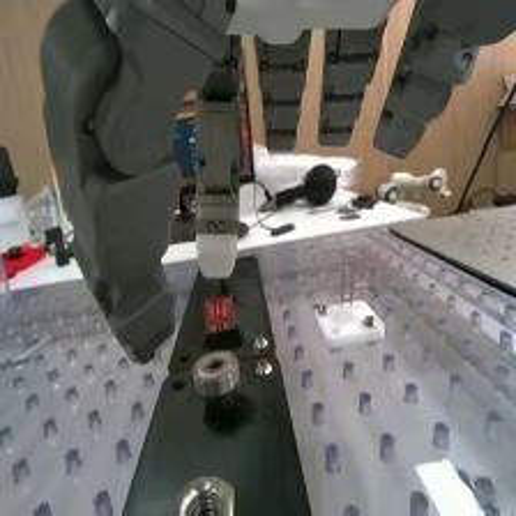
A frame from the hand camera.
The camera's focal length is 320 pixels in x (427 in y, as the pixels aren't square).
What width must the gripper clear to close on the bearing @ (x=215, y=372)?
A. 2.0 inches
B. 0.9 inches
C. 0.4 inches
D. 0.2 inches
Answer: B.
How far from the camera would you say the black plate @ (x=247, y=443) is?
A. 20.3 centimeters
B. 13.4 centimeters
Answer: B.
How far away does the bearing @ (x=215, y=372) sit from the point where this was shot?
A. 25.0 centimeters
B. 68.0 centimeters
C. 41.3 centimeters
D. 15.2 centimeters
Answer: D.
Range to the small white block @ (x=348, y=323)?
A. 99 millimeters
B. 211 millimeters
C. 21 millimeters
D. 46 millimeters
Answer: B.
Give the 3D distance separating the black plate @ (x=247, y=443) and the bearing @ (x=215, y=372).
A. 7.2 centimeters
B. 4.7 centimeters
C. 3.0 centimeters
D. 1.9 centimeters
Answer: C.
